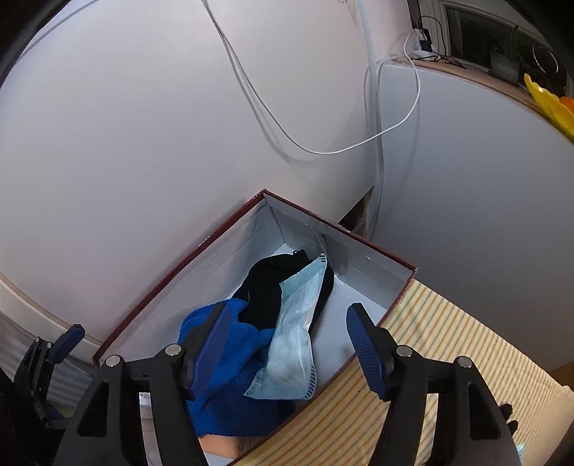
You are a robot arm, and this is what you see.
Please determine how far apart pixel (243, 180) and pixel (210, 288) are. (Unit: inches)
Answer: roughly 5.5in
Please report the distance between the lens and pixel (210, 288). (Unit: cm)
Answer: It's roughly 26.5cm from the lens.
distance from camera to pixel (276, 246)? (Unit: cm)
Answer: About 31.6cm from the camera.
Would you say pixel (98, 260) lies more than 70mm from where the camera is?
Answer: yep
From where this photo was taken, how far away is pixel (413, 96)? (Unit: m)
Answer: Roughly 0.284m.
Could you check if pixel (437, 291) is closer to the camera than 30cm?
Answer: nope
